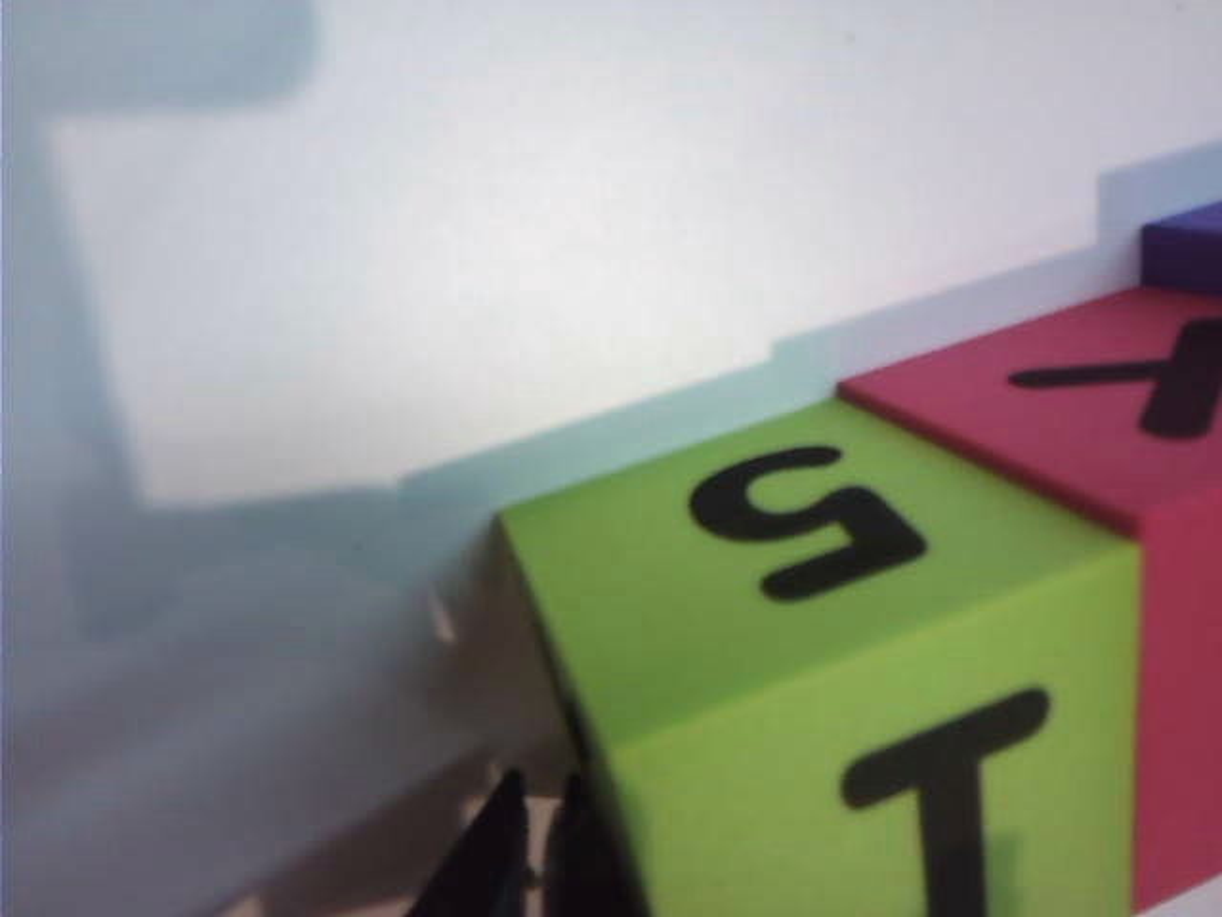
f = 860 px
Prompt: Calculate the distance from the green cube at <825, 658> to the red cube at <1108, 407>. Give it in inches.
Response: From the green cube at <825, 658> to the red cube at <1108, 407> it is 1.9 inches.

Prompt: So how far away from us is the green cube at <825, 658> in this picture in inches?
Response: The camera's distance to the green cube at <825, 658> comes out to 2.8 inches.

